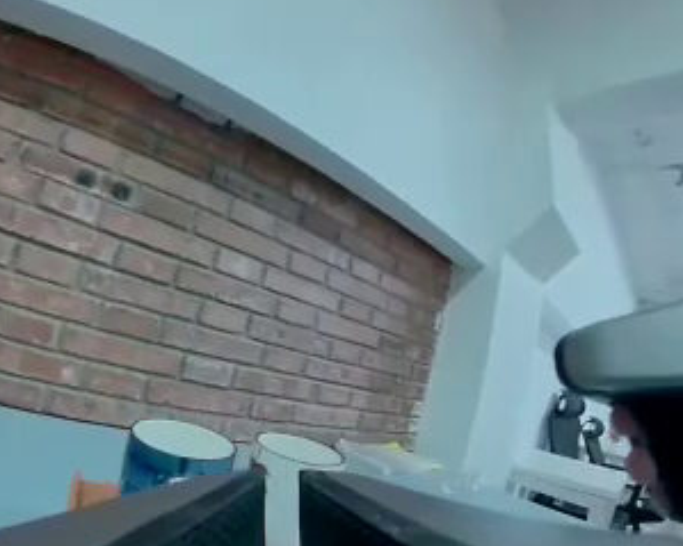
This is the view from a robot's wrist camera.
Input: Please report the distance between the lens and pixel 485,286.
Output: 1.132 m
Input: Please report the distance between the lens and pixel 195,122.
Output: 0.653 m
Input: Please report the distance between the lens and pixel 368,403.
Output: 0.948 m
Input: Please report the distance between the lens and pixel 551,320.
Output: 1.736 m
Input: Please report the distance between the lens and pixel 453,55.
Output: 1.110 m
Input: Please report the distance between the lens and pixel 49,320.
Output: 0.450 m
